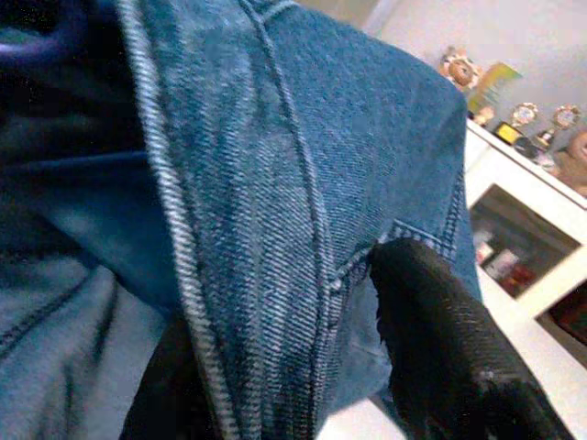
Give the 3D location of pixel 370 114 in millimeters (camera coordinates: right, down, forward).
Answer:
(21, -28, 101)

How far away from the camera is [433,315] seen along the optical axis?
66mm

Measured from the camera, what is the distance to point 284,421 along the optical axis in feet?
0.214

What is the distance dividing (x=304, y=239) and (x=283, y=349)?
20 mm

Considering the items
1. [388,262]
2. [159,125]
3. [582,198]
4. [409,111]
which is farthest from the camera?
[582,198]

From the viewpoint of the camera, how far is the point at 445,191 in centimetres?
14.9

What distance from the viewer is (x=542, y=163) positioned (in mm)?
879

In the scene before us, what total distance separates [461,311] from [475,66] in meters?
1.331

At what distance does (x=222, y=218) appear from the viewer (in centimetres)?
6.0

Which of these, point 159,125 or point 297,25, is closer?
point 159,125

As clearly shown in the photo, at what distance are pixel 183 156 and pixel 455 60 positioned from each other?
132.5 centimetres

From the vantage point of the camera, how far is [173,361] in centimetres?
6.5

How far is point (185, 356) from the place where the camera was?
0.065 meters

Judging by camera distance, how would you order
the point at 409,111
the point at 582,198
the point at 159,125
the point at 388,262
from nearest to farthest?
the point at 159,125 < the point at 388,262 < the point at 409,111 < the point at 582,198

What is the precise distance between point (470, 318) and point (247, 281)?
3.9 centimetres

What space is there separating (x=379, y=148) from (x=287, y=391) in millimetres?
68

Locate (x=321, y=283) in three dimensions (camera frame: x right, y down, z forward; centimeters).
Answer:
(0.6, 1.3, 7.3)

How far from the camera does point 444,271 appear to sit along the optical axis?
0.248ft

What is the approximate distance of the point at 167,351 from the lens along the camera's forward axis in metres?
0.067

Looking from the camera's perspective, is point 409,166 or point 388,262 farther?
point 409,166

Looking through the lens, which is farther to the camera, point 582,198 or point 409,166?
point 582,198

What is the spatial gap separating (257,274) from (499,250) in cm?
102.2

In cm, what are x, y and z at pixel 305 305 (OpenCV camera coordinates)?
(0.2, 1.7, 6.9)
